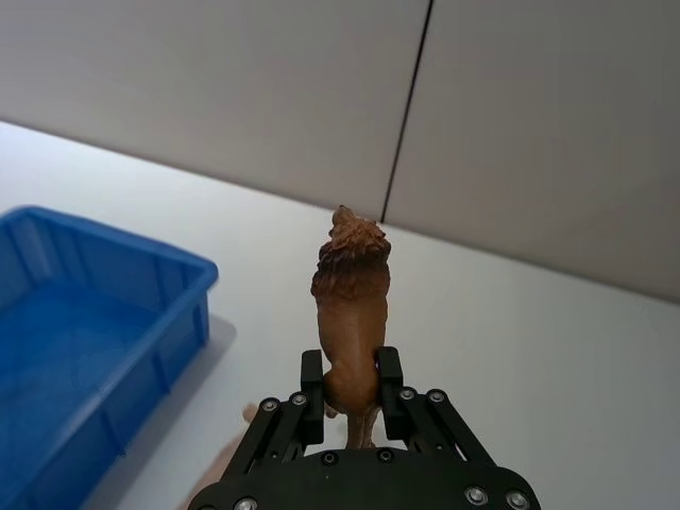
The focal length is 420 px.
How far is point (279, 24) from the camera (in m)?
0.423
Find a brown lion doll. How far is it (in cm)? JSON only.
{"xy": [352, 305], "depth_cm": 16.4}
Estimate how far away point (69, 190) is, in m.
0.479
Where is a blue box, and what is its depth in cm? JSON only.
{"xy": [85, 318], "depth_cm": 33.6}
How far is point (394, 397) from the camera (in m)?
0.151
